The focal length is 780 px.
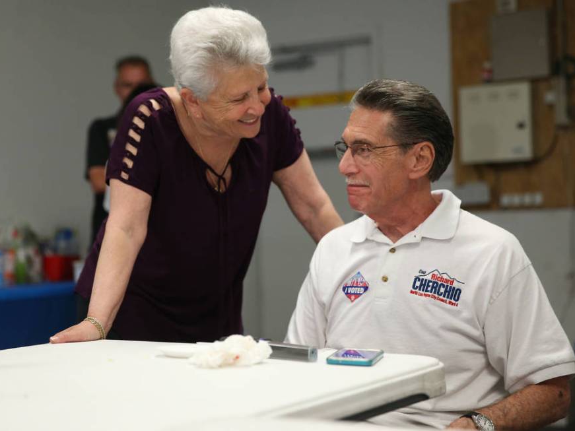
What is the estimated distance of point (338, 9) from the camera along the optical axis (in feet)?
19.6

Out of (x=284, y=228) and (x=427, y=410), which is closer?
(x=427, y=410)

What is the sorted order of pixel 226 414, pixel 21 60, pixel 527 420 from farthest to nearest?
pixel 21 60 > pixel 527 420 > pixel 226 414

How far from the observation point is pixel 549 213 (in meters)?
5.19

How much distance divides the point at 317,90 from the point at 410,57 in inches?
30.9

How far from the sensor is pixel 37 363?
1370 millimetres

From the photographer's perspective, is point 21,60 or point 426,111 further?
point 21,60

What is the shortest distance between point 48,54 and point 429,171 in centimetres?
404

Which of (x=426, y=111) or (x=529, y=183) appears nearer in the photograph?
(x=426, y=111)

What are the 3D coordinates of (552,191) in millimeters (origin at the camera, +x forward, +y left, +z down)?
(5196, -1765, -163)

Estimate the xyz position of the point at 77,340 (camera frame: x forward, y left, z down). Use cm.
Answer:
(165, 45, 27)

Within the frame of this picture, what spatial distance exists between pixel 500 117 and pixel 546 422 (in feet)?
13.2

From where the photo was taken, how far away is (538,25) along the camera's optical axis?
5194mm

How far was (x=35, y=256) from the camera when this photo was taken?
4.75 metres

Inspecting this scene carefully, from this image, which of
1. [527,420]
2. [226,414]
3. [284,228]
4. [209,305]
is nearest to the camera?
[226,414]

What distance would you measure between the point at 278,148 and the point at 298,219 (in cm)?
24

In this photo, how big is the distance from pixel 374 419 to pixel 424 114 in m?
0.72

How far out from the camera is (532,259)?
5257 mm

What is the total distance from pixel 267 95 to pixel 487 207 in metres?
3.78

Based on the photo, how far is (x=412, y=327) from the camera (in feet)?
5.59

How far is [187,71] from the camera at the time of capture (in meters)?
1.83

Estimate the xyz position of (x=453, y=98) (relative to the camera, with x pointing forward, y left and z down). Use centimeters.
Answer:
(551, -118, -83)

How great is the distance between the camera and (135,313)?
2.08 meters
